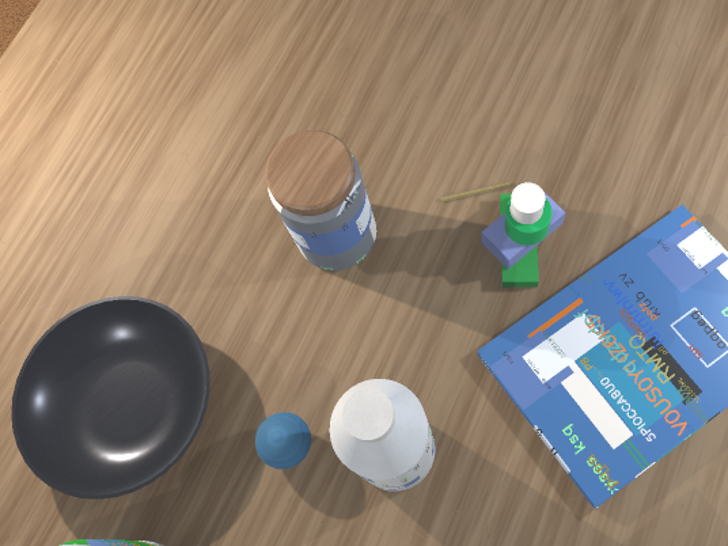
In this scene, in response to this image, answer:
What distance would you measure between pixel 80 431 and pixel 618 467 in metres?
0.43

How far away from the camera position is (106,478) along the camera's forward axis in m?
0.62

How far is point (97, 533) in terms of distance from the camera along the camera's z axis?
0.62 metres

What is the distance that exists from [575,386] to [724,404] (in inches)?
4.39

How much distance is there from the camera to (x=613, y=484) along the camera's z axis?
0.57m

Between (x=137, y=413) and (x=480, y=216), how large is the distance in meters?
0.33

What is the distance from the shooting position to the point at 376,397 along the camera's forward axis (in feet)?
1.50

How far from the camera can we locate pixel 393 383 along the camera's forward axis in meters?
0.51

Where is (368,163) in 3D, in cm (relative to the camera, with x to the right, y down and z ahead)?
(0.5, -9.9, 69.9)

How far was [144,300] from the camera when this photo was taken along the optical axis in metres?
0.64

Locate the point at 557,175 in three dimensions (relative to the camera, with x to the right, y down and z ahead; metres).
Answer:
(0.170, -0.085, 0.671)

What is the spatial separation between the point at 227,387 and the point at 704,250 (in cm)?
40.6

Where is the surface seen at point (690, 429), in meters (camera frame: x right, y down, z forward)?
(0.246, 0.118, 0.575)

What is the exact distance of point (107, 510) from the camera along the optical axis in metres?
0.63

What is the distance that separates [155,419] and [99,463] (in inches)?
2.09

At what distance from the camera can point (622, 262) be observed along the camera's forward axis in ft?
2.05

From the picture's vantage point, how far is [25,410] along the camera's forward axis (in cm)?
63.2
